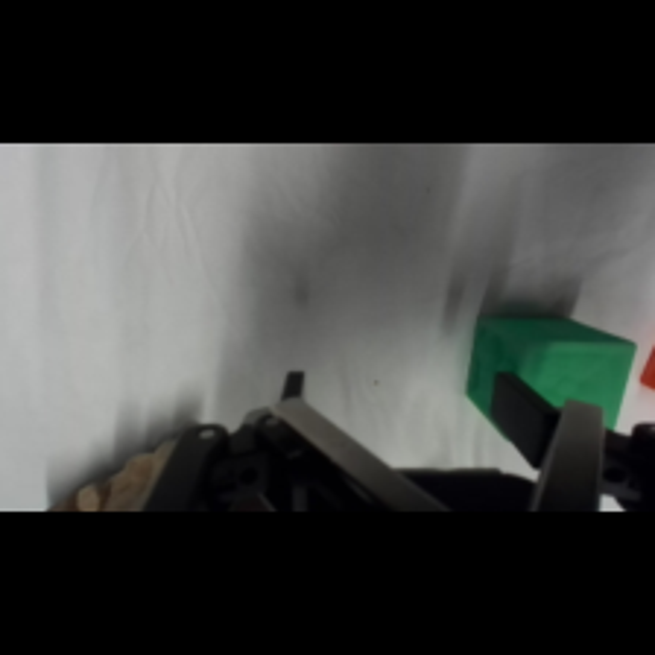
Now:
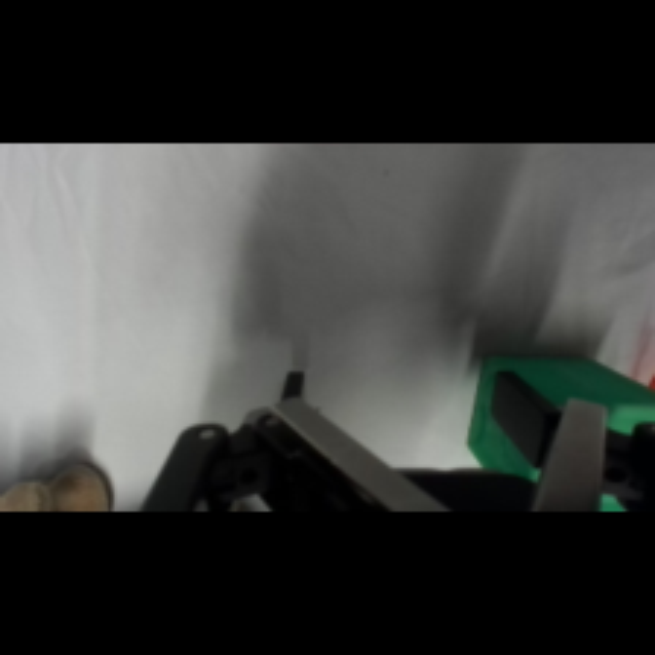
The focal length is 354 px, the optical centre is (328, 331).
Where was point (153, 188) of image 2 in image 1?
[257, 213]
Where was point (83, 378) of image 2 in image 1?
[202, 361]
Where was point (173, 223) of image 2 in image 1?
[271, 238]
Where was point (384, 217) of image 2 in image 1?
[430, 224]
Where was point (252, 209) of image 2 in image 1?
[330, 224]
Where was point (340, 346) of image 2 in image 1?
[398, 326]
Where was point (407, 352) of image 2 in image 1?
[451, 328]
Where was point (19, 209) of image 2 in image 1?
[160, 235]
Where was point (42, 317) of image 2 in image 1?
[173, 315]
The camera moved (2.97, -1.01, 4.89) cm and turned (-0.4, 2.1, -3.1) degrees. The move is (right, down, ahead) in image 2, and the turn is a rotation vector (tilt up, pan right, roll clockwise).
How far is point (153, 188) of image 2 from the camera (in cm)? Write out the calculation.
Same point in image 1: (257, 213)
Lens distortion: small
Corrected for the turn = (257, 213) rotated by (0.4, -2.1, 3.1) degrees = (250, 205)
Parallax in x = 250 - 153 = 97 px
Pixels from centre = 250 - 328 = -78 px
Depth = (focal length * move right - pixels from centre * move ahead) / parallax = (354 * 2.97 - (-78) * 4.89) / 97 = (1051.38 - (-381.42)) / 97 = 1432.8 / 97 = 14.8 cm
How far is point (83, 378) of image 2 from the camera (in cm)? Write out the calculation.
Same point in image 1: (202, 361)
Lens distortion: small
Corrected for the turn = (202, 361) rotated by (0.4, -2.1, 3.1) degrees = (186, 352)
Parallax in x = 186 - 83 = 103 px
Pixels from centre = 186 - 328 = -142 px
Depth = (focal length * move right - pixels from centre * move ahead) / parallax = (354 * 2.97 - (-142) * 4.89) / 103 = (1051.38 - (-694.38)) / 103 = 1745.76 / 103 = 16.9 cm
